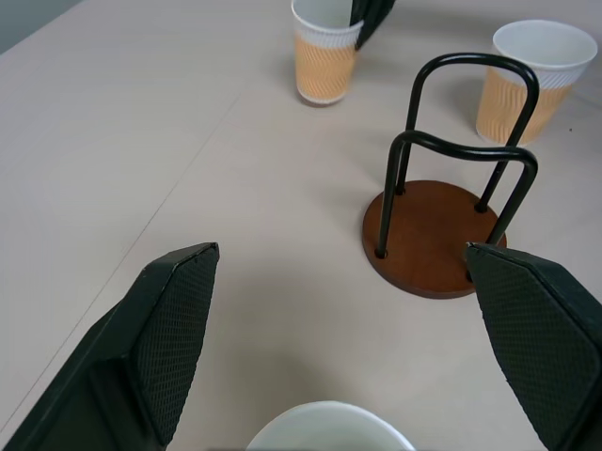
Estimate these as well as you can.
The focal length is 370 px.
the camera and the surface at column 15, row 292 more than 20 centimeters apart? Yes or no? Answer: Yes.
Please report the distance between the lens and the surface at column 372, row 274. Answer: 27.3 centimeters.
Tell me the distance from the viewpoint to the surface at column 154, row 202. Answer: 33.4 centimeters.
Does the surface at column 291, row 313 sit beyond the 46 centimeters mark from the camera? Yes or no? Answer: No.
